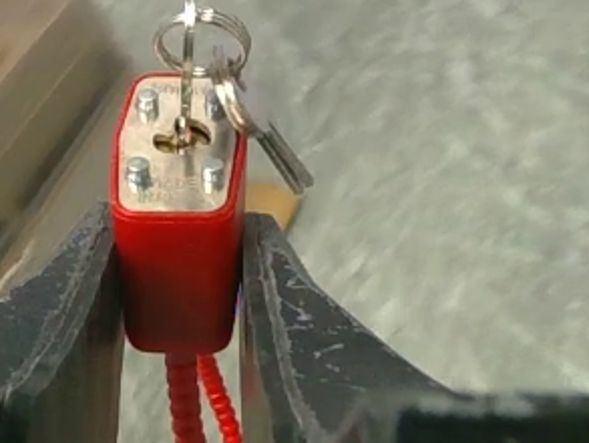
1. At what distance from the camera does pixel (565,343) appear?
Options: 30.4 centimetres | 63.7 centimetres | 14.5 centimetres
63.7 centimetres
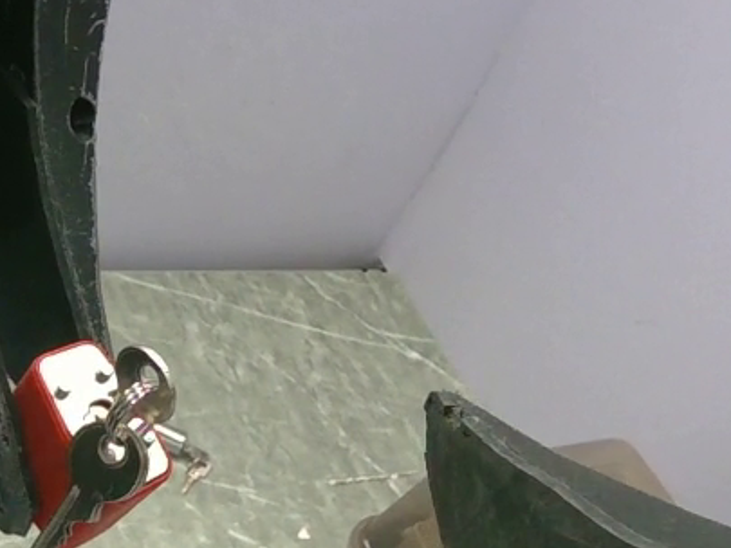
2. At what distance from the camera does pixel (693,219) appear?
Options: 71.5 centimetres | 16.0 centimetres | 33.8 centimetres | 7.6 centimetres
71.5 centimetres
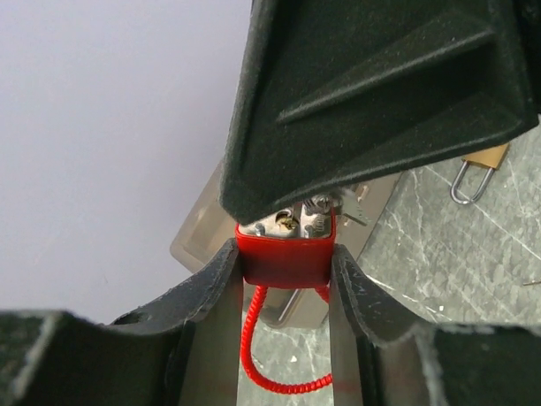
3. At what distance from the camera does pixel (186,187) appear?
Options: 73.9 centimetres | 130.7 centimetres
73.9 centimetres
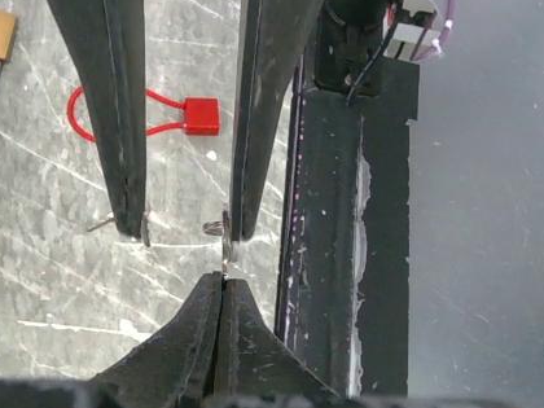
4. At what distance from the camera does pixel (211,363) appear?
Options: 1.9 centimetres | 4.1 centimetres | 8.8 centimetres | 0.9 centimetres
8.8 centimetres
